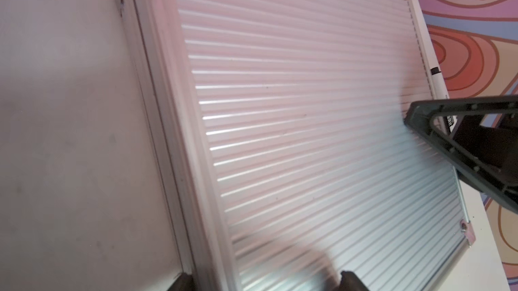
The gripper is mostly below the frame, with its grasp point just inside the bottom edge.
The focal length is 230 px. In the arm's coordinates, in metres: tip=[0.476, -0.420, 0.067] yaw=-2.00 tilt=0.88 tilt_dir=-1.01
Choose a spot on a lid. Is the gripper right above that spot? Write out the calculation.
Lid: at (288, 116)
Where the gripper would land: (262, 288)
Offset right in the image: about -0.001 m
Offset up in the image: about 0.064 m
Image right, in the arm's axes = (cos(yaw), sin(yaw)) = (cos(-2.00), sin(-2.00)) = (-0.416, -0.909)
Image up, in the arm's axes = (-sin(yaw), cos(yaw)) = (0.909, -0.416)
Move = offset right * image right + offset up * image up = -0.001 * (-0.416, -0.909) + 0.064 * (0.909, -0.416) = (0.059, -0.026) m
Target = tip + move = (0.476, -0.420) + (0.059, -0.026) = (0.535, -0.446) m
Distance to move = sqrt(0.059^2 + (-0.026)^2) = 0.064 m
Lined up (within 0.02 m)? 0.064 >= 0.02, so no
